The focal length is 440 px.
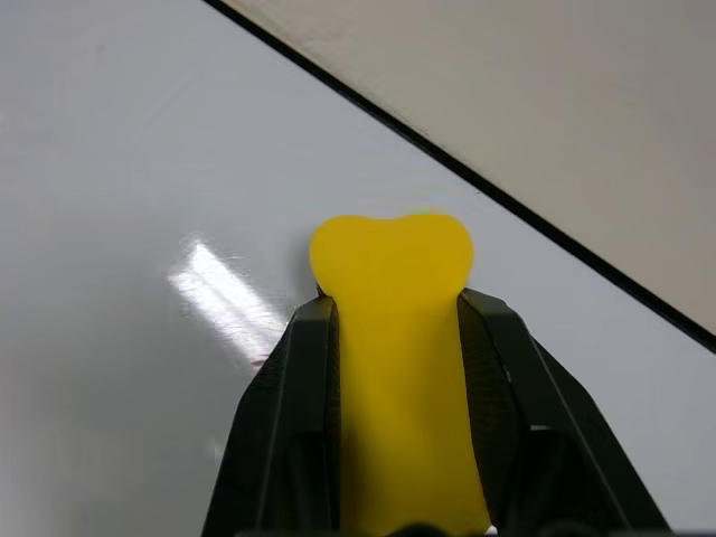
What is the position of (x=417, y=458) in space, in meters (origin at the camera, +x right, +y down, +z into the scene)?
(0.013, 0.036, 0.084)

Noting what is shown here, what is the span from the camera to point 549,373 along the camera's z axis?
0.069m

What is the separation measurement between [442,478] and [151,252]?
8.6 cm

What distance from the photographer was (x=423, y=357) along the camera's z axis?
3.57 inches

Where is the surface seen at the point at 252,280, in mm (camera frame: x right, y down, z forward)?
(-26, 3, 114)

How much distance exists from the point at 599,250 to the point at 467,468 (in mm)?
74

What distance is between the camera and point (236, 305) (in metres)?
0.112

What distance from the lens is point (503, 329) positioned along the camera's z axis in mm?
76

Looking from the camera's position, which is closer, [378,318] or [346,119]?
[378,318]

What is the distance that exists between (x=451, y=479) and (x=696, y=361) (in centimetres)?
7.8

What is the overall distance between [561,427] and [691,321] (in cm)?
8.5

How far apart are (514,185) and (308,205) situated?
0.193 feet

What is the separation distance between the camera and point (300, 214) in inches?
4.68

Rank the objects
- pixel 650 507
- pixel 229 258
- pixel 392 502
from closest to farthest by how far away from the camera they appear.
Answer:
pixel 650 507 → pixel 392 502 → pixel 229 258

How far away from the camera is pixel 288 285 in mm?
114

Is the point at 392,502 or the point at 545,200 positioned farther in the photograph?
the point at 545,200

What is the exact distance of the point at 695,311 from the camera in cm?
11.9

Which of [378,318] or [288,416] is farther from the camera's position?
[378,318]

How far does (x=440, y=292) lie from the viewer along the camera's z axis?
95mm

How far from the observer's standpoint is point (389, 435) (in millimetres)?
86

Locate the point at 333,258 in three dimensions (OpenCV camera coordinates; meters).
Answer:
(-0.004, -0.002, 0.098)

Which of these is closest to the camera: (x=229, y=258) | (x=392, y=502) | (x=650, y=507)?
(x=650, y=507)

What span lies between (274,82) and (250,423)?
103mm
